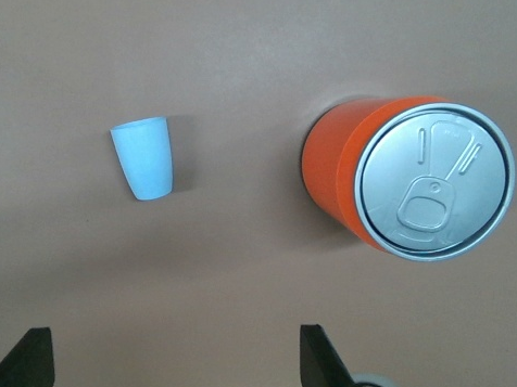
Compute the left/right, up/down and forward/back components of the move to the light-blue cup, in the hand frame.
Answer:
0.067 m left / 0.062 m up / 0.404 m forward
How far does the hand need to go straight ahead to be even with the can?
Answer:
0.278 m
what in-plane offset gets the end effector aligned with the can in the wrist cam view
Answer:
0.232 m right / 0.036 m up
